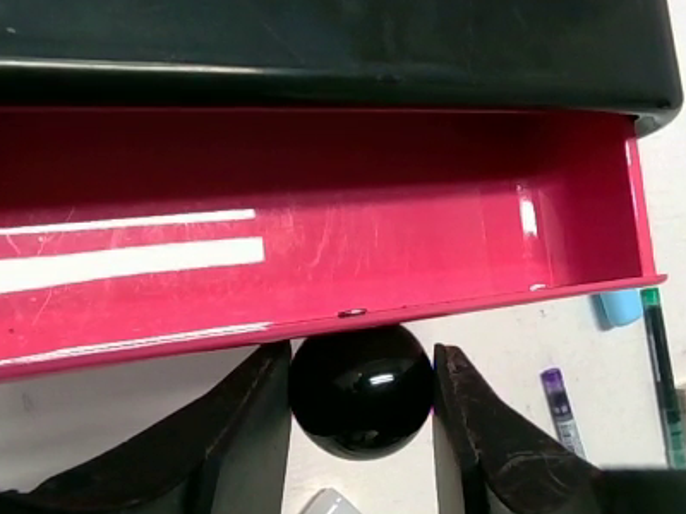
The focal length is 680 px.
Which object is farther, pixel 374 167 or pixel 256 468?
pixel 374 167

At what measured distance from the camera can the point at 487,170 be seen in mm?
173

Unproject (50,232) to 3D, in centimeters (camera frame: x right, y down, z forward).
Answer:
(-5.2, -0.4, 12.4)

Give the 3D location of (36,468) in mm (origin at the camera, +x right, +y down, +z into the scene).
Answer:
(-111, 77, 247)

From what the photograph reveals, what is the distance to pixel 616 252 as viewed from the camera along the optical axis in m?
0.173

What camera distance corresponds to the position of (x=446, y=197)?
16.4 centimetres

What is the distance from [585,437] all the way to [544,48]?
0.298 metres

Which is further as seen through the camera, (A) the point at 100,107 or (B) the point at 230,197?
(B) the point at 230,197

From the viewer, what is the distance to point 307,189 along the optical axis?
14.6 cm

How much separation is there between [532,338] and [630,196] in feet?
0.675

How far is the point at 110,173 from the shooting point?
0.129m

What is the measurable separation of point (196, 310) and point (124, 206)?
2.4 centimetres

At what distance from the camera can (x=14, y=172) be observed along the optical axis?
0.121 m

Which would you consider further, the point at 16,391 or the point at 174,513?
the point at 16,391

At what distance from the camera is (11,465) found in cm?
24.4

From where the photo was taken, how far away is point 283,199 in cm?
14.3

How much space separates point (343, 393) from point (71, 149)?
0.068 meters

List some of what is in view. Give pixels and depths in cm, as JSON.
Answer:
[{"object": "pink drawer", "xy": [246, 252], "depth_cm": 13.8}]
